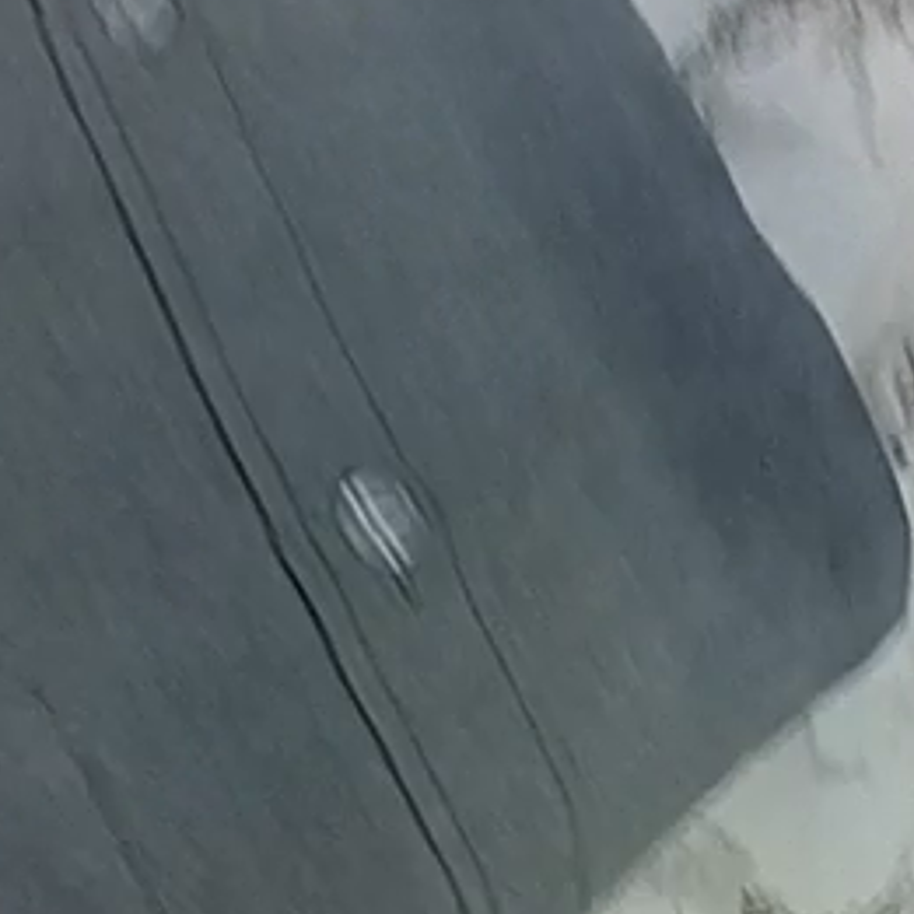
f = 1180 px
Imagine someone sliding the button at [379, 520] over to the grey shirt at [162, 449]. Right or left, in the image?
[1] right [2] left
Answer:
[2] left
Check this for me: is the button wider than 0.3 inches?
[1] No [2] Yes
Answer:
[2] Yes
